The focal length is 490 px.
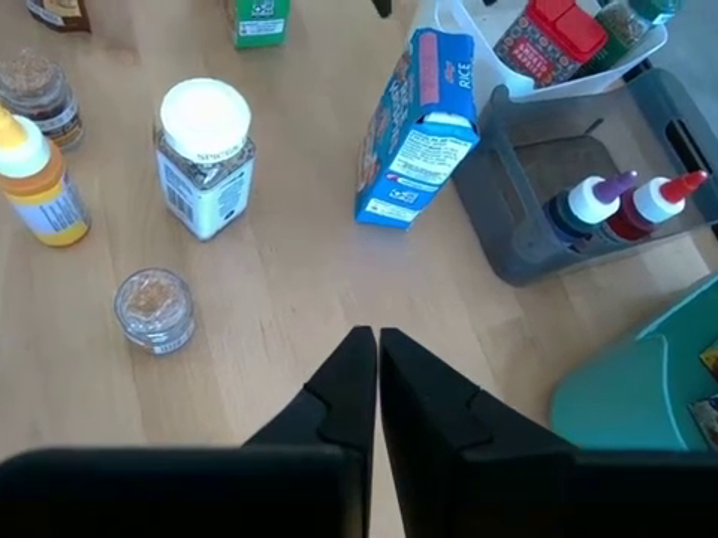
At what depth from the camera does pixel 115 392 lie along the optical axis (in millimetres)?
281

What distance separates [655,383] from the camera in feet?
0.84

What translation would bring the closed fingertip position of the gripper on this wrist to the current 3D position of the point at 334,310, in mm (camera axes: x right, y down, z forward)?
(-22, 11, 230)

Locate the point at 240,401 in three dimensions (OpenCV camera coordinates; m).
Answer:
(-0.074, 0.082, 0.300)

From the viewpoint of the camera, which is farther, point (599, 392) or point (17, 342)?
point (599, 392)

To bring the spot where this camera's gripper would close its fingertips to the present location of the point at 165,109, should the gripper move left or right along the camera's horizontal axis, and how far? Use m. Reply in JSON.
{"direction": "left", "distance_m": 0.102}

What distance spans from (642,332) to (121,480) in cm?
34.1

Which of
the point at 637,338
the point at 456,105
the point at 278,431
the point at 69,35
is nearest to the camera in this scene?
the point at 278,431

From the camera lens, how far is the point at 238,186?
291mm

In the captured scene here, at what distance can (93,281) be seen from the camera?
0.980ft

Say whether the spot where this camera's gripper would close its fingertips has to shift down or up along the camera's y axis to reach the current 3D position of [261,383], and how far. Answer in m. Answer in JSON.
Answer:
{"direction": "down", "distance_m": 0.055}

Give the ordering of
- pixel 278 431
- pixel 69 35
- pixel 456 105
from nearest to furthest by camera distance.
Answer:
1. pixel 278 431
2. pixel 456 105
3. pixel 69 35

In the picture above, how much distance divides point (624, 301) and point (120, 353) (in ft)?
1.28

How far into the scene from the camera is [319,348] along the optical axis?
0.33 metres

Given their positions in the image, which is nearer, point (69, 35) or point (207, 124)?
point (207, 124)

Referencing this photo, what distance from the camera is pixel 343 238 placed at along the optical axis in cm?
36.2

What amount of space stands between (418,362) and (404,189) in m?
0.24

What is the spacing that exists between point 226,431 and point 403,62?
0.829ft

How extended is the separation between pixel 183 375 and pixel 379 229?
0.18 metres

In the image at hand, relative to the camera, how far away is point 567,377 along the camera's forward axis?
360 millimetres

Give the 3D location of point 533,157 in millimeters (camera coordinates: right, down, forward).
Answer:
(156, -100, 442)

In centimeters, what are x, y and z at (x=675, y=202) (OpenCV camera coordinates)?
(20.7, -4.4, 32.7)

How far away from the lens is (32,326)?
0.28m

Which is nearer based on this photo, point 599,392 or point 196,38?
point 599,392

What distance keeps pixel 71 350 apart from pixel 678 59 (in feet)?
8.25

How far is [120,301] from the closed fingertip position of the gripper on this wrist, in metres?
0.19

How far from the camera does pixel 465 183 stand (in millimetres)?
395
